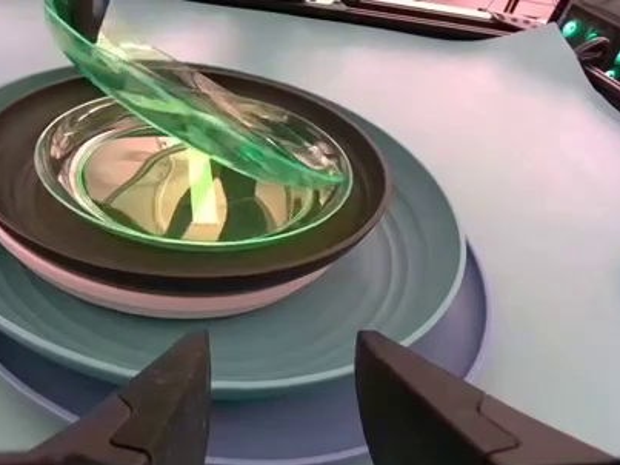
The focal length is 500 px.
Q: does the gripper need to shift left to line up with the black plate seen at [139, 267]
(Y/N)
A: Y
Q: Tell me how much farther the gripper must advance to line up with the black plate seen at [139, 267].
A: ~0.082 meters
